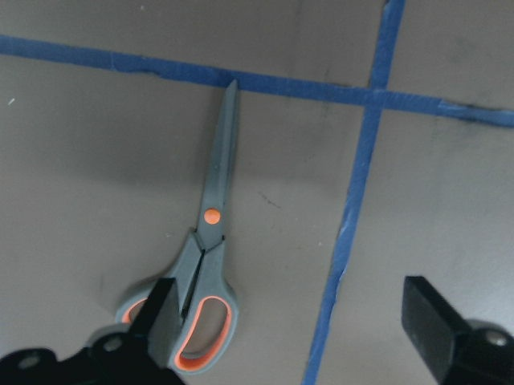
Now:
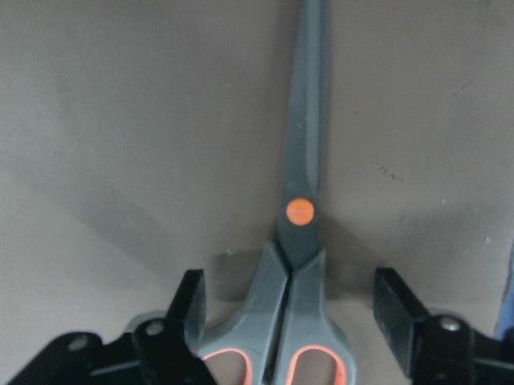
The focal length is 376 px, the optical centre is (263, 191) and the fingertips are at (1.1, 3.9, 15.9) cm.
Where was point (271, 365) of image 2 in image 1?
[185, 305]
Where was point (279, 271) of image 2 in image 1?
[196, 250]
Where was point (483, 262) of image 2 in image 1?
[317, 256]
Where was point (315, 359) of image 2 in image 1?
[214, 304]
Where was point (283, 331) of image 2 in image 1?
[196, 286]
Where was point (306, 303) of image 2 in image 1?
[211, 271]
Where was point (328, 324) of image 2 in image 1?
[223, 284]
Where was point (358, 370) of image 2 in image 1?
[240, 313]
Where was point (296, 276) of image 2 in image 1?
[206, 254]
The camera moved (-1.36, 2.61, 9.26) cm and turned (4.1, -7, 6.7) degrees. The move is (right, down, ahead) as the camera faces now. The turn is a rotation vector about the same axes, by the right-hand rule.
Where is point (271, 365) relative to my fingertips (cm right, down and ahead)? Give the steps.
In image 1: (185, 305)
Lens distortion: small
Without the rotation = (185, 305) rotated by (-4.1, 7, -6.7) degrees = (246, 339)
Parallax in y = 339 - 365 = -26 px
Pixels from centre = 339 - 191 = 148 px
Depth = (focal length × move down - pixels from centre × move ahead) / parallax = (376 × 2.61 - 148 × 9.26) / (-26) = (981.36 - 1370.48) / (-26) = -389.12 / (-26) = 15.0 cm
Right of the camera = (x - centre x) × depth / focal length = (271 - 263) × 15.0 / 376 = 0.3 cm
Down from the camera = (y - centre y) × depth / focal length = (365 - 191) × 15.0 / 376 = 6.9 cm
From the fingertips = (right, down, depth) - fingertips = (0.3, 6.9, 15.0) - (1.1, 3.9, 15.9) = (-0.8, 3.0, -0.9) cm
Between the fingers? no
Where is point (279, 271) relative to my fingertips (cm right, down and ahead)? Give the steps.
In image 1: (196, 250)
Lens distortion: small
Without the rotation = (196, 250) rotated by (-4.1, 7, -6.7) degrees = (251, 282)
Parallax in x = 251 - 279 = -28 px
Pixels from centre = 251 - 263 = -12 px
Depth = (focal length × move right - pixels from centre × move ahead) / parallax = (376 × (-1.36) - (-12) × 9.26) / (-28) = (-511.36 - (-111.12)) / (-28) = -400.24 / (-28) = 14.3 cm
Right of the camera = (x - centre x) × depth / focal length = (279 - 263) × 14.3 / 376 = 0.6 cm
Down from the camera = (y - centre y) × depth / focal length = (271 - 191) × 14.3 / 376 = 3.0 cm
From the fingertips = (right, down, depth) - fingertips = (0.6, 3.0, 14.3) - (1.1, 3.9, 15.9) = (-0.5, -0.9, -1.6) cm
Between the fingers? maybe
